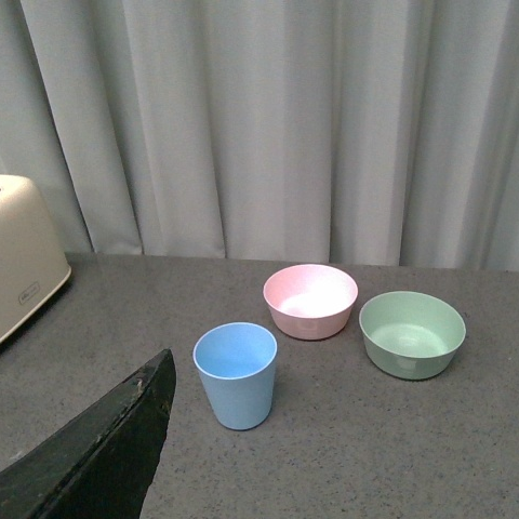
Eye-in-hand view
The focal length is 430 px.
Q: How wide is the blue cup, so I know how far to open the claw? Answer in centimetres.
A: 6.7 cm.
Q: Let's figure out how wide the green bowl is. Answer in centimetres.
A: 11.5 cm.
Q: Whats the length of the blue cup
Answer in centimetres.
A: 9.9 cm.
